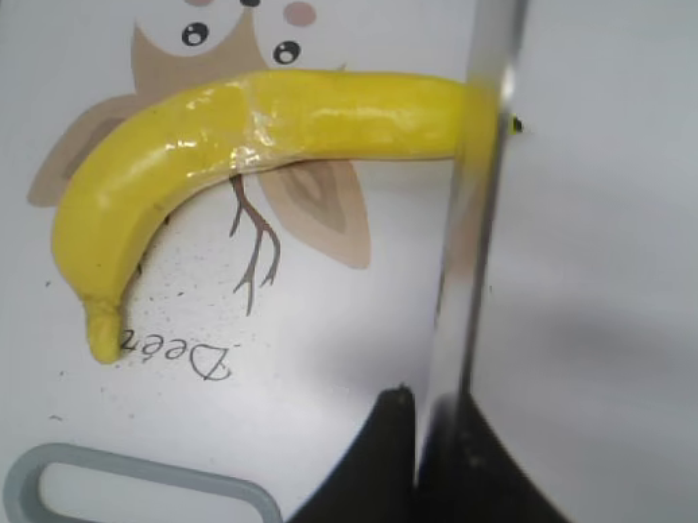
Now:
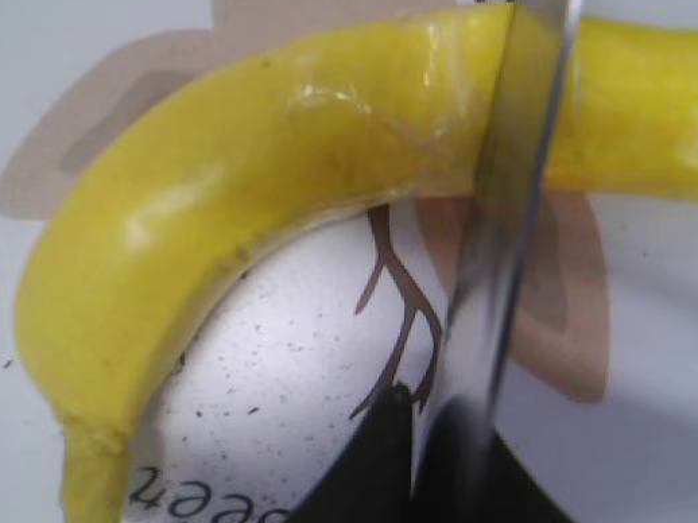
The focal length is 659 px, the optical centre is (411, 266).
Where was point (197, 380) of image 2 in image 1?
[149, 281]
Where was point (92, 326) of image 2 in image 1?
[88, 245]
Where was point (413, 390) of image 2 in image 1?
[266, 274]
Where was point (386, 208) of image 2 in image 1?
[239, 177]
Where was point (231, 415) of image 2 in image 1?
[168, 298]
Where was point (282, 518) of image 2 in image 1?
[204, 348]
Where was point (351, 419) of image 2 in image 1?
[234, 293]
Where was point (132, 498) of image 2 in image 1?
[122, 346]
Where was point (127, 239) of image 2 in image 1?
[99, 201]
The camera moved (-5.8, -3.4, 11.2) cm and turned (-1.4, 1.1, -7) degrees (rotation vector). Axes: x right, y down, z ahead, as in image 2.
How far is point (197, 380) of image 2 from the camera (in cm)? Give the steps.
Same point in image 1: (149, 281)
Lens distortion: small
Without the rotation = (149, 281) rotated by (1.4, -1.1, 7) degrees = (135, 232)
Disparity in y = 232 − 380 = -148 px
Pixels from centre = 232 − 266 = -34 px
Depth = (focal length × move down − pixels from centre × move ahead) ÷ disparity = (659 × (-3.4) − (-34) × 11.2) ÷ (-148) = (-2240.6 − (-380.8)) ÷ (-148) = -1859.8 ÷ (-148) = 12.6 cm
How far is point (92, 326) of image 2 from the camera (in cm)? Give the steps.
Same point in image 1: (88, 245)
Lens distortion: small
Without the rotation = (88, 245) rotated by (1.4, -1.1, 7) degrees = (78, 188)
Disparity in y = 188 − 326 = -138 px
Pixels from centre = 188 − 266 = -78 px
Depth = (focal length × move down − pixels from centre × move ahead) ÷ disparity = (659 × (-3.4) − (-78) × 11.2) ÷ (-138) = (-2240.6 − (-873.6)) ÷ (-138) = -1367 ÷ (-138) = 9.9 cm
